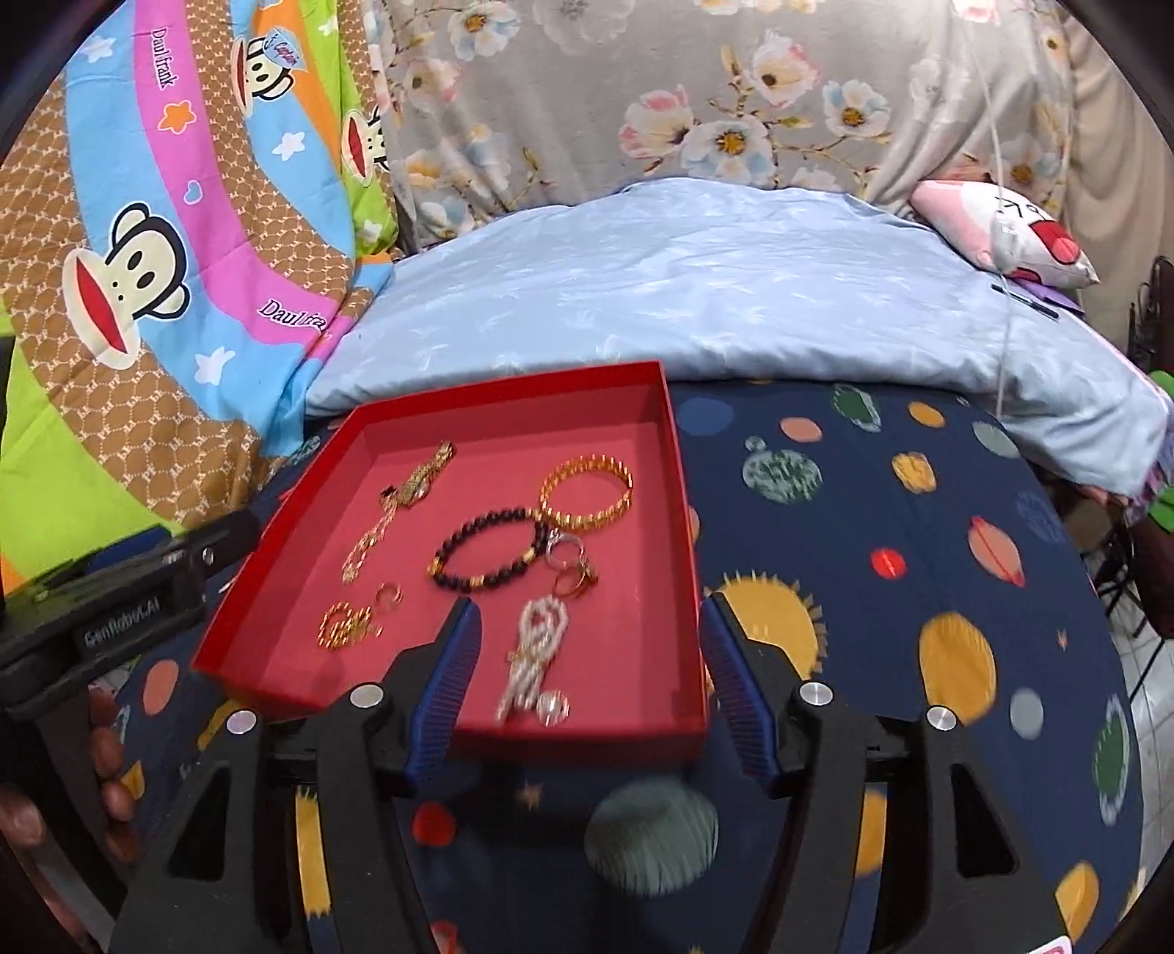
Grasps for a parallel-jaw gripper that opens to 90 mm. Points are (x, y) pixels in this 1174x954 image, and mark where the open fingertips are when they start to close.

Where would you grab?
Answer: [[563, 789], [564, 724]]

